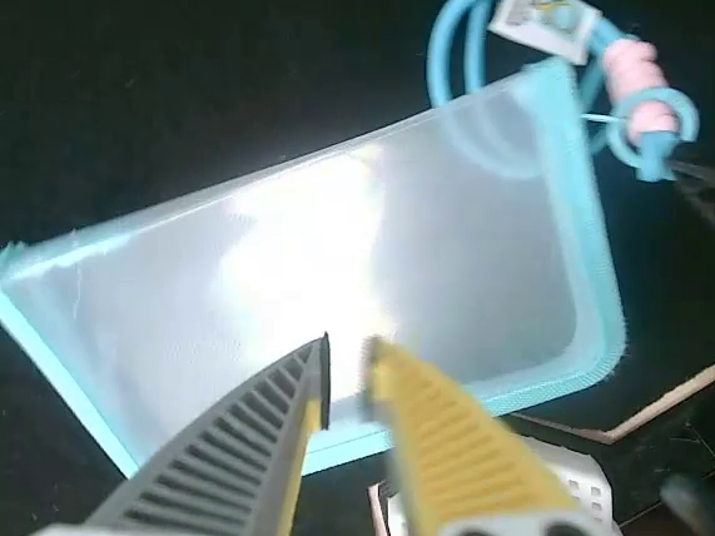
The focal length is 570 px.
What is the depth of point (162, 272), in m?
0.24
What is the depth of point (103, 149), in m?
0.22
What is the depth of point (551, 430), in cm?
27.0
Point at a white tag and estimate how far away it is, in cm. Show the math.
Position in the image: (539, 16)
Edge pixels: (502, 2), (589, 34)
Size in pixels = √((589 − 502)² + (34 − 2)²) = 93 px
Actual size ≈ 3.3 cm
Distance = focal length × actual size / size in pixels = 570 × 3.3 / 93 = 20.2 cm
